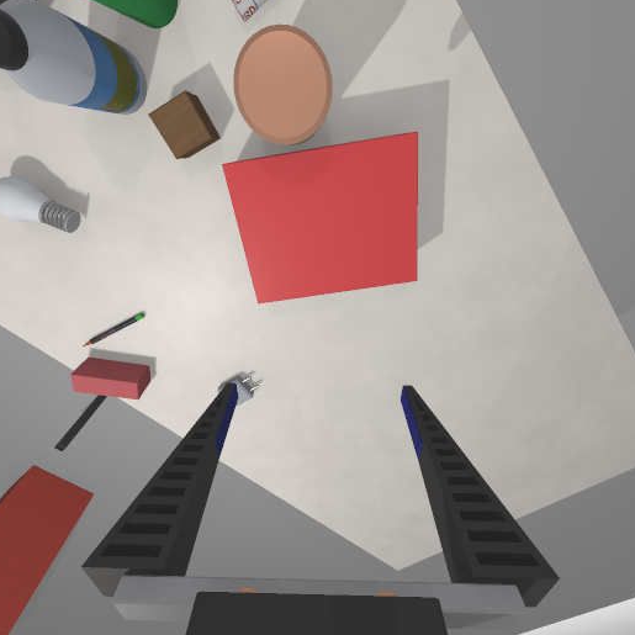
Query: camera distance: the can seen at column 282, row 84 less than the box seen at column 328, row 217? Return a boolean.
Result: true
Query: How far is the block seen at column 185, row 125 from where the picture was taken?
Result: 11.1 in
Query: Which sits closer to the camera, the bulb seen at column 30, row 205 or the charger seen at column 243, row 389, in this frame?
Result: the bulb
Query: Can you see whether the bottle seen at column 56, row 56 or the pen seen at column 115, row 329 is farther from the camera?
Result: the pen
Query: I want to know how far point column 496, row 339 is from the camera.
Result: 17.8 in
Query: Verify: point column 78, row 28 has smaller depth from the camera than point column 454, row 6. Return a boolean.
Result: true
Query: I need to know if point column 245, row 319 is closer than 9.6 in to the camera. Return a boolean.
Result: false
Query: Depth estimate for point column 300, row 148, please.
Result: 12.9 in
